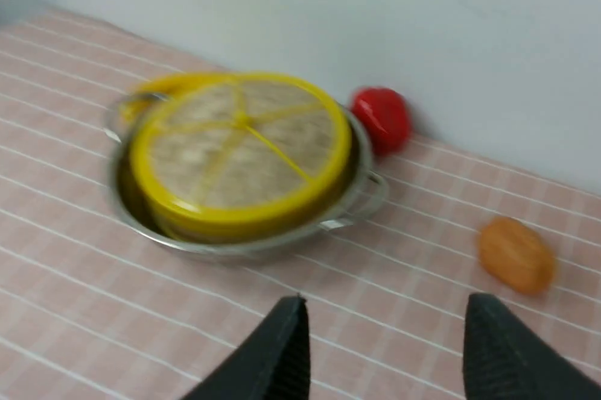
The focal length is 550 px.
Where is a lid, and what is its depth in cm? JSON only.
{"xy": [242, 144], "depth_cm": 56.4}
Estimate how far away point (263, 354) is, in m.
0.09
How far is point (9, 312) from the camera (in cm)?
52.5
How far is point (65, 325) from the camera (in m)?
0.52
